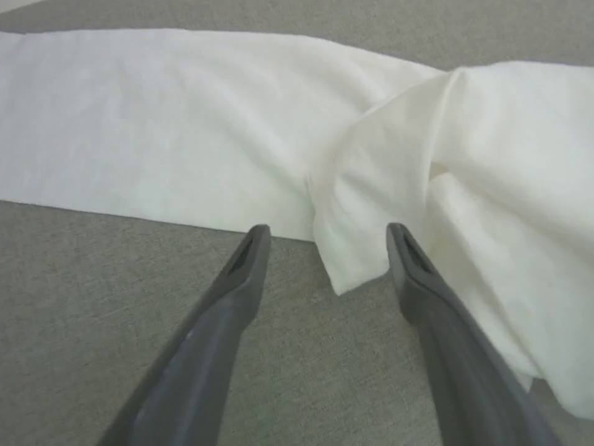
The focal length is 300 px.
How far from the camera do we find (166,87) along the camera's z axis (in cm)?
18.1

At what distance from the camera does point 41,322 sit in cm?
14.9

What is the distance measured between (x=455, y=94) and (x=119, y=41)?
19.6 cm

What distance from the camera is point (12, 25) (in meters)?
0.190

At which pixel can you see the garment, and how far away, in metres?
(349,266), 0.150 metres

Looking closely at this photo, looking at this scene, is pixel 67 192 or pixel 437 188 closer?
pixel 437 188

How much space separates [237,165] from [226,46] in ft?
0.270

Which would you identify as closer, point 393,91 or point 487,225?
point 487,225

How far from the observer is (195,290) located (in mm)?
156

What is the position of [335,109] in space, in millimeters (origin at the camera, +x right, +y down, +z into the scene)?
(24, -70, 184)

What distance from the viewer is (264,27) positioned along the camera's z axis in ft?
0.648

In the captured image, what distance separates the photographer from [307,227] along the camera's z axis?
6.57 inches

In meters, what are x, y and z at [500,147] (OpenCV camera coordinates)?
(0.086, -0.032, 0.122)

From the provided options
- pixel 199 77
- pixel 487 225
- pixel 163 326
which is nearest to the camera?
pixel 487 225

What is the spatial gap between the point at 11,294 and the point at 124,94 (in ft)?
0.389

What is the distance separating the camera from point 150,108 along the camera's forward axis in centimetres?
17.7

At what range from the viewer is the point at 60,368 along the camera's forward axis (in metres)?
0.146

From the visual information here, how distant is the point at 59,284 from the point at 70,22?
164mm
